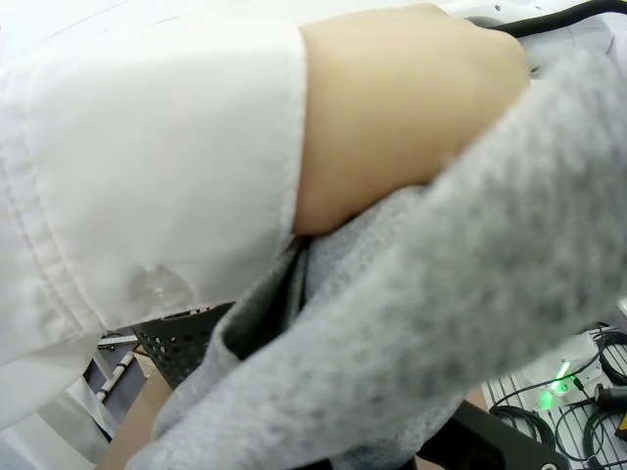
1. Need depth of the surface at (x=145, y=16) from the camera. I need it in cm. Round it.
136
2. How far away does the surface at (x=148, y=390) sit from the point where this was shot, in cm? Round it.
54
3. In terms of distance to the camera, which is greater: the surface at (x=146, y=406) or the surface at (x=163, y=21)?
surface at (x=163, y=21)
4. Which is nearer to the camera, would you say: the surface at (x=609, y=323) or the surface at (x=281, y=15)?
surface at (x=609, y=323)
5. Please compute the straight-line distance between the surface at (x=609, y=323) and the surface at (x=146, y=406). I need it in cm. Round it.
114
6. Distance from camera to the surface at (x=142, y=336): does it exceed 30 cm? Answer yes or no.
yes
